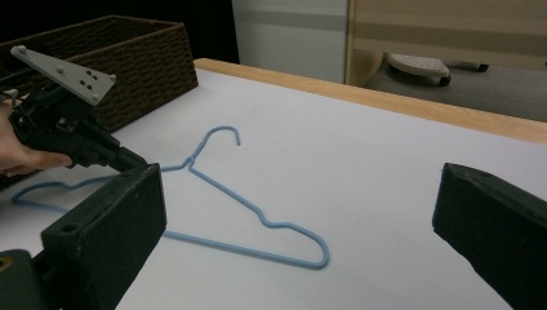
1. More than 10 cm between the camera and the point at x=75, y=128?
yes
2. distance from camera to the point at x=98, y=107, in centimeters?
42.8 cm
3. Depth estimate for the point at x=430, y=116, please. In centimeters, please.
42.1 cm
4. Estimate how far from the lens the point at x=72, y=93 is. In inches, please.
10.8 in
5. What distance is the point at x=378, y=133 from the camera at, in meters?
0.383 m
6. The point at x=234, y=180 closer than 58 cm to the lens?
yes
